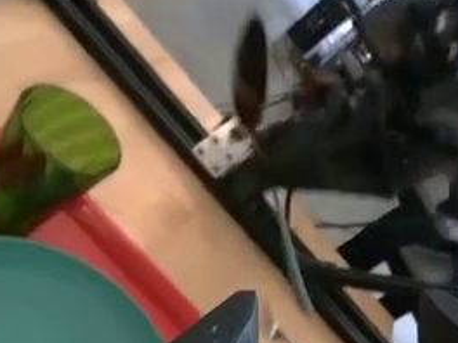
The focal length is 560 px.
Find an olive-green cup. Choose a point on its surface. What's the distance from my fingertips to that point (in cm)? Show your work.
Where the fingertips would meet: at (339, 322), depth ≈ 11.0 cm
Olive-green cup: at (44, 160), depth ≈ 39.8 cm
Ahead = object depth - fingertip depth = 39.8 - 11.0 = 28.8 cm
Right of the fingertips ≈ -18.3 cm
Down from the fingertips ≈ -6.5 cm
Straight-line distance = √(ahead² + right² + down²) = √(28.8² + (-18.3)² + (-6.5)²) = 34.7 cm
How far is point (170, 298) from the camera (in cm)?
55.6
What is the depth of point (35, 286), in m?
0.44
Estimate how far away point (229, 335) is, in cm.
8.5
